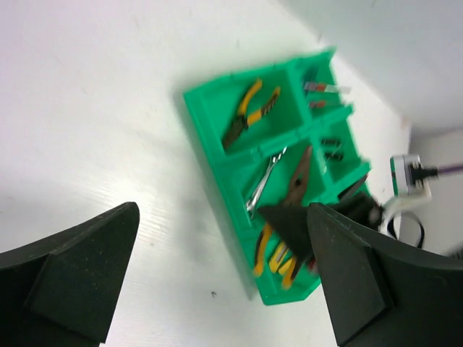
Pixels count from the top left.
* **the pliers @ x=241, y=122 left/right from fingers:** 2.0 cm to the right
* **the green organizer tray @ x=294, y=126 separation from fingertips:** 37.0 cm
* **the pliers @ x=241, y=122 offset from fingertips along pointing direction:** 28.5 cm
